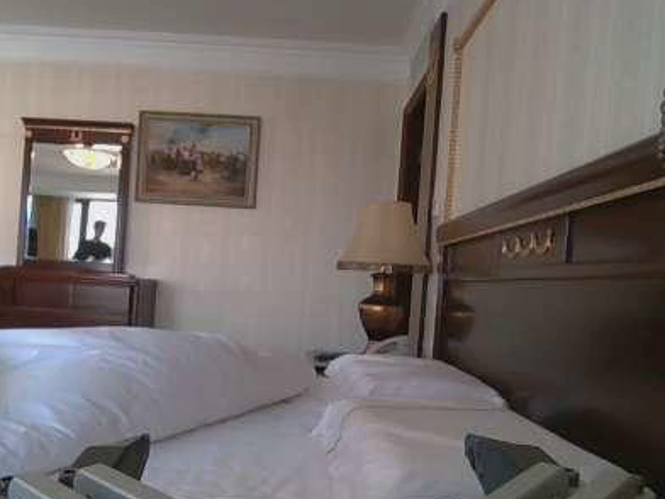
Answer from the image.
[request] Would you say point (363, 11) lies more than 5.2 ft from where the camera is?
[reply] Yes
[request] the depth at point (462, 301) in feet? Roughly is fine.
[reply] Roughly 7 ft
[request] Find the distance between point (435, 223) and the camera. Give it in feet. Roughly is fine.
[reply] Roughly 10 ft
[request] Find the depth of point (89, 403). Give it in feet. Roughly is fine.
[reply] Roughly 4 ft
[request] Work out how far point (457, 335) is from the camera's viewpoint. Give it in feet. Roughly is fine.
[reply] Roughly 8 ft
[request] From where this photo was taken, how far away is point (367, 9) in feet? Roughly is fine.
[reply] Roughly 12 ft
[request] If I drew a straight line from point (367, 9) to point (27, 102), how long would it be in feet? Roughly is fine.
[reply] Roughly 7 ft
